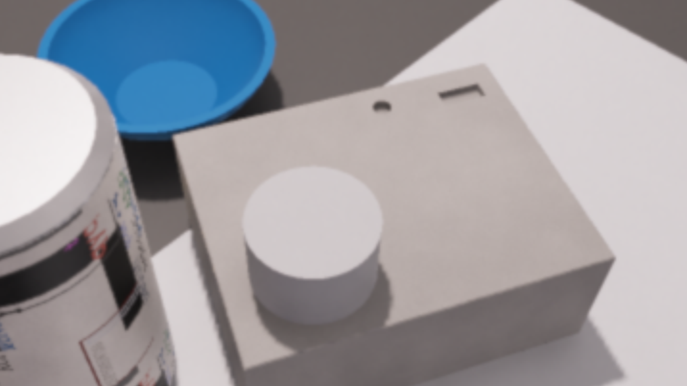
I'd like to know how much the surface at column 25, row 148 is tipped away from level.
roughly 0 deg

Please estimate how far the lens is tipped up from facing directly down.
roughly 39 deg

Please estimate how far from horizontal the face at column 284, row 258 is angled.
roughly 0 deg

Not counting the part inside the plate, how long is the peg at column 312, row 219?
roughly 1in

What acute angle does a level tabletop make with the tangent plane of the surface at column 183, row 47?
roughly 43 deg

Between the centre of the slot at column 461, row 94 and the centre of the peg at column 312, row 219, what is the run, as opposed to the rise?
roughly 4in

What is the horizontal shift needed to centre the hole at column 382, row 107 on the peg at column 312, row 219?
roughly 3in

